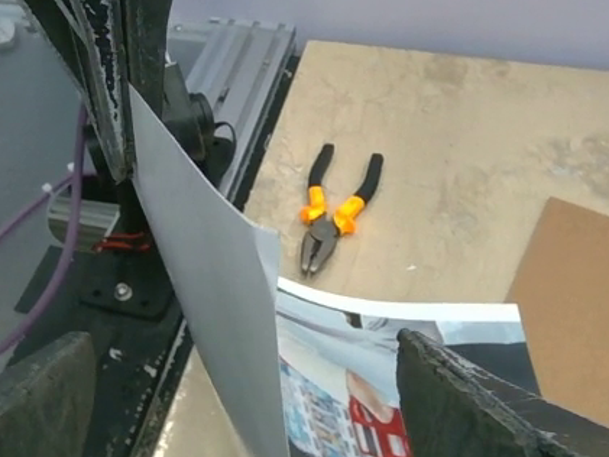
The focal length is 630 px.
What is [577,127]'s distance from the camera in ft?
1.965

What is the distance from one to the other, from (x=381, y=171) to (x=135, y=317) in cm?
24.7

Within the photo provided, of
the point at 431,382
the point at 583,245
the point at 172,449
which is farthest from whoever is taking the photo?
the point at 583,245

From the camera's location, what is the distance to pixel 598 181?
0.554 m

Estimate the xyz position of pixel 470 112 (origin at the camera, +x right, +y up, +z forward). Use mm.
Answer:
(156, 110, 613)

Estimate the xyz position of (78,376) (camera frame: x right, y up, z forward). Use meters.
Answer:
(-0.045, -0.030, 0.122)

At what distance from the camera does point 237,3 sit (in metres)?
0.699

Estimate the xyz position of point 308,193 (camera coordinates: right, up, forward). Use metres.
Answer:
(0.002, 0.029, 0.528)

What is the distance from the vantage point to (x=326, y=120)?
23.86 inches

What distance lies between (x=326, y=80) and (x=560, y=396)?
14.72 inches

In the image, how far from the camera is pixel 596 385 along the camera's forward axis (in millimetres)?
428

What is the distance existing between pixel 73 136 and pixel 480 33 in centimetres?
42.6

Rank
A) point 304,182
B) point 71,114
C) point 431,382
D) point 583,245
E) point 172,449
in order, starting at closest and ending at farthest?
point 431,382
point 172,449
point 583,245
point 304,182
point 71,114

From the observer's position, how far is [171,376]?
1.430ft

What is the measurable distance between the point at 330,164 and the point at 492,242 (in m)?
0.154

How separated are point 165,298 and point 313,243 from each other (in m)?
0.122

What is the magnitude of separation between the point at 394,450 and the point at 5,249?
1.170ft

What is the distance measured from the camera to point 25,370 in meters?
0.107

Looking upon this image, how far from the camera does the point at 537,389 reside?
1.390ft

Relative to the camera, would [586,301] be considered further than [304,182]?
No

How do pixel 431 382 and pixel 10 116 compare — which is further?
pixel 10 116

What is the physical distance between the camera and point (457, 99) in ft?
2.053

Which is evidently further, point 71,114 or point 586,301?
point 71,114
